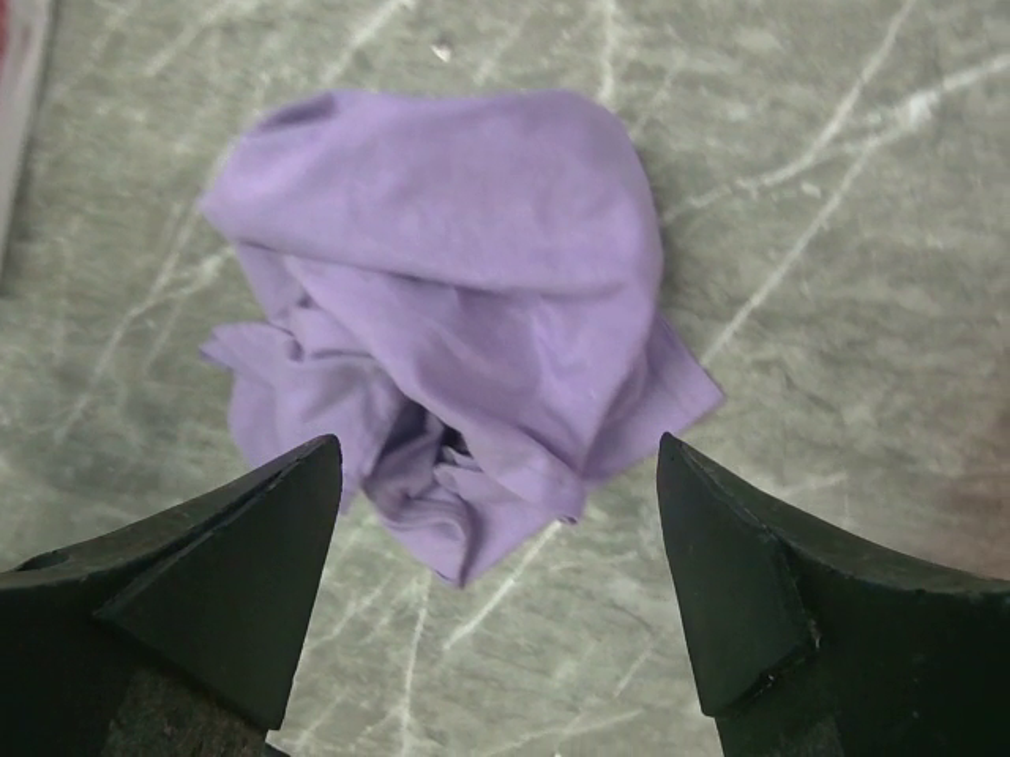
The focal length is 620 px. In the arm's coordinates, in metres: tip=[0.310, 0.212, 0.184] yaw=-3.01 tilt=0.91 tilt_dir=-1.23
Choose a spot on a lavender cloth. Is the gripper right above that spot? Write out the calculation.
Lavender cloth: pixel (450, 259)
Going straight down, the gripper lands at: (587, 420)
Error right in the picture ≈ -0.047 m
Error up in the picture ≈ 0.066 m
Picture right, in the arm's axes = (cos(yaw), sin(yaw)) = (cos(-3.01), sin(-3.01)) = (-0.991, -0.131)
Picture up, in the arm's axes = (-sin(yaw), cos(yaw)) = (0.131, -0.991)
Move = error right * picture right + error up * picture up = -0.047 * (-0.991, -0.131) + 0.066 * (0.131, -0.991) = (0.055, -0.059) m
New position = tip + move = (0.310, 0.212) + (0.055, -0.059) = (0.365, 0.153) m
Distance to move = sqrt(0.055^2 + (-0.059)^2) = 0.081 m
Lined up (within 0.02 m)? 0.081 >= 0.02, so no
